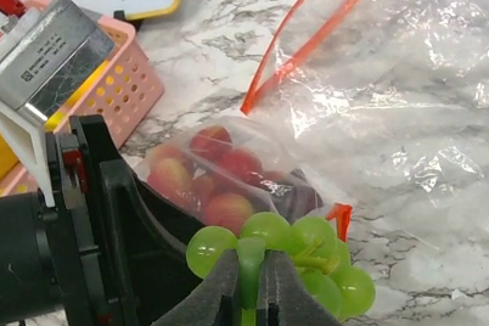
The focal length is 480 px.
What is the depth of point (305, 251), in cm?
16.2
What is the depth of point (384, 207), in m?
0.403
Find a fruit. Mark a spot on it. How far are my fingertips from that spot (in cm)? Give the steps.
Where the fingertips would meet: at (254, 258), depth ≈ 14.9 cm
Fruit: at (209, 240), depth ≈ 15.9 cm
Ahead = object depth − fingertip depth = 15.9 − 14.9 = 1.0 cm
Right of the fingertips ≈ -1.5 cm
Down from the fingertips ≈ -0.5 cm
Total distance = √(ahead² + right² + down²) = √(1.0² + (-1.5)² + (-0.5)²) = 1.9 cm
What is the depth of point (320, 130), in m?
0.457
